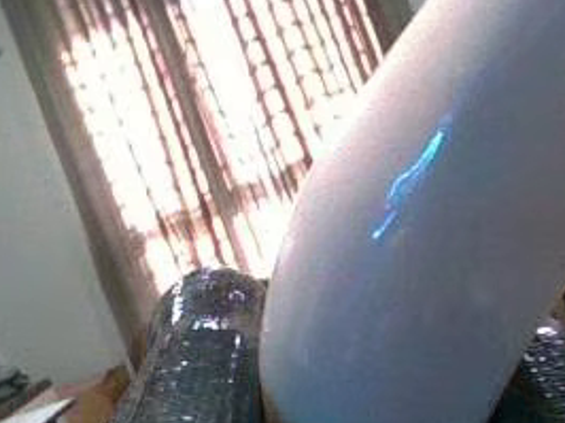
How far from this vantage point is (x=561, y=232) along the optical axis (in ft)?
0.21

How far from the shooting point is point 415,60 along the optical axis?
0.07 m

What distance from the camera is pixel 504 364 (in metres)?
0.07

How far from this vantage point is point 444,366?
0.210 ft

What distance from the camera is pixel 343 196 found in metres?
0.07

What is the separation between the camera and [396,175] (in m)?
0.06

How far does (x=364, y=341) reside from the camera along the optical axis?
64mm
